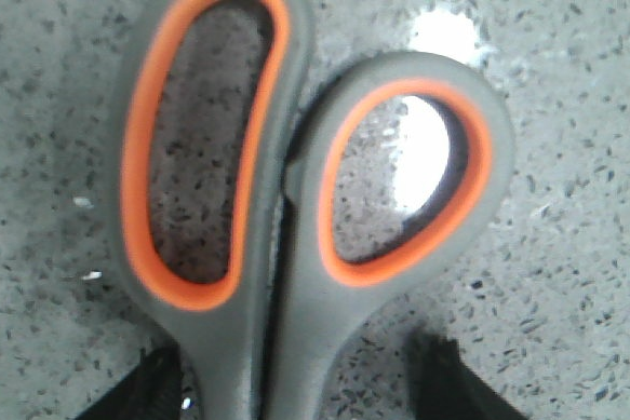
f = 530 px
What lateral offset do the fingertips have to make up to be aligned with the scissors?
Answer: Left 9mm.
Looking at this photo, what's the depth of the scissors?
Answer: 119mm.
